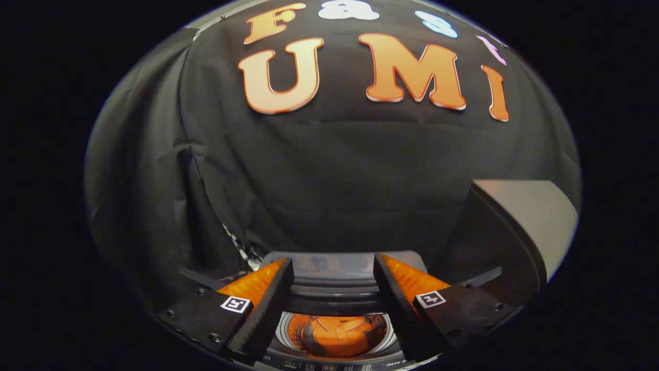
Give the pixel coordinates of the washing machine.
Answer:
[332,305]

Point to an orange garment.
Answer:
[340,334]

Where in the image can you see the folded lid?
(335, 268)

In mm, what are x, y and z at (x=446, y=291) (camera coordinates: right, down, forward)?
(65, 67, 61)

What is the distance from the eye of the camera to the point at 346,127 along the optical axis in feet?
1.69

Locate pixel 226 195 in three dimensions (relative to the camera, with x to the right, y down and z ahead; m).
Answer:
(-0.464, 0.046, 0.675)

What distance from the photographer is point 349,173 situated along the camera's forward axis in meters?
0.59

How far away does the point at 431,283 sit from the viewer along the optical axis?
0.263 feet

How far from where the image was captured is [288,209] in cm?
70.7

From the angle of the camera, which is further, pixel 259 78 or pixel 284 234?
pixel 284 234

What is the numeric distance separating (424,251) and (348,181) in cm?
59.3

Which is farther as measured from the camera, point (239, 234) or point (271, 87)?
point (239, 234)

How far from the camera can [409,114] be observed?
0.46 m

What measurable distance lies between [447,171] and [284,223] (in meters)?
0.72

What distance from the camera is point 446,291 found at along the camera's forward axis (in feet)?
0.20

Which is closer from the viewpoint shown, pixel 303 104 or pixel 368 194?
pixel 303 104

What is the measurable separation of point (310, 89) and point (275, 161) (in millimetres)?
322

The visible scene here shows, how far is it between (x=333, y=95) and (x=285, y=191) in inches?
17.49

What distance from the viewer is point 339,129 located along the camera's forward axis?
0.52 meters

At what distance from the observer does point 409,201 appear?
0.61 meters
